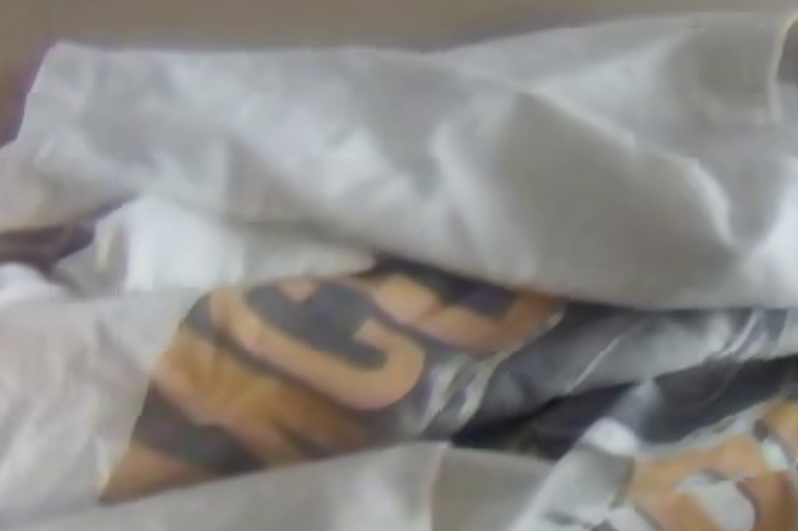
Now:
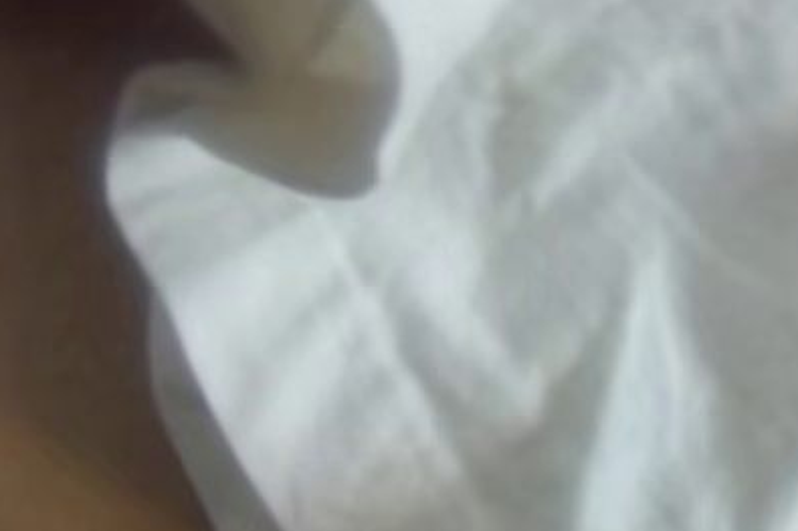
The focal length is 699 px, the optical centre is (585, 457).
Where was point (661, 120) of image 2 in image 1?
out of view
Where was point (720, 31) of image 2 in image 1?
out of view
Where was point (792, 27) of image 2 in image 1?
out of view
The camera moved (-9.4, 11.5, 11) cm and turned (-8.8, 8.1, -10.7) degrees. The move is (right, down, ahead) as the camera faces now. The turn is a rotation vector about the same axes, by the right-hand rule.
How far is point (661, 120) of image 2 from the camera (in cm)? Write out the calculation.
In image 1: out of view, so can't triangulate
Depth ~ 12.7 cm
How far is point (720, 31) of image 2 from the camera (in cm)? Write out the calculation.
In image 1: out of view, so can't triangulate
Depth ~ 13.0 cm
